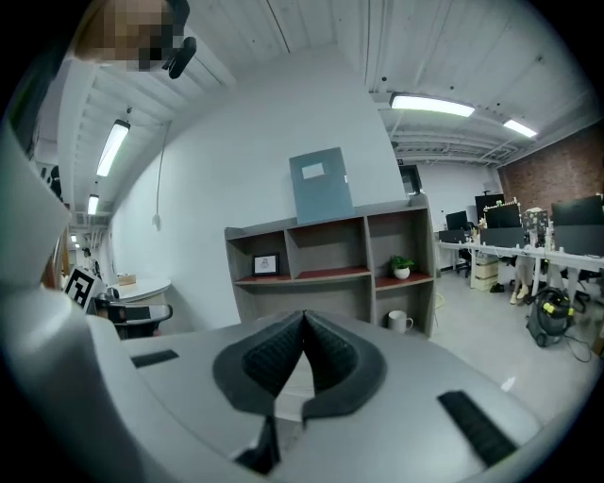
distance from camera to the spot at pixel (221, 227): 820 mm
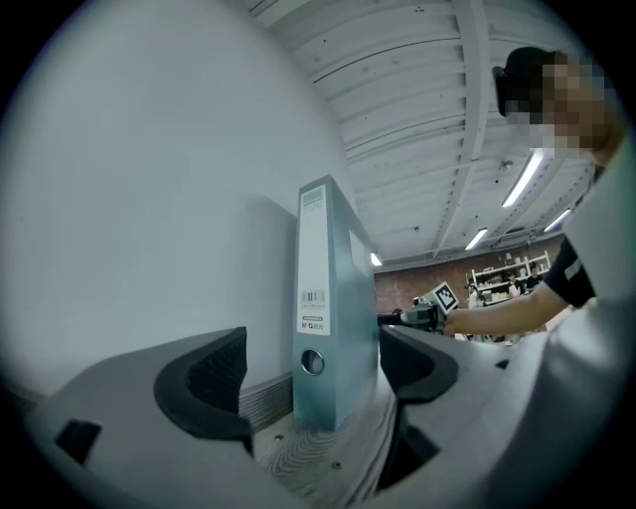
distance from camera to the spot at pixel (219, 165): 153 mm
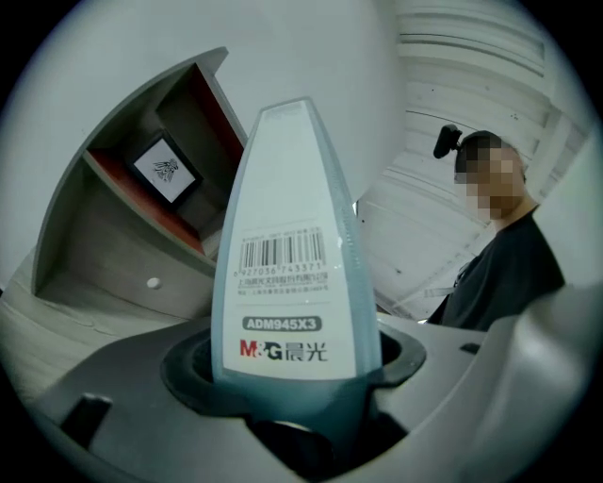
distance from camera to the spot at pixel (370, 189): 2081 mm
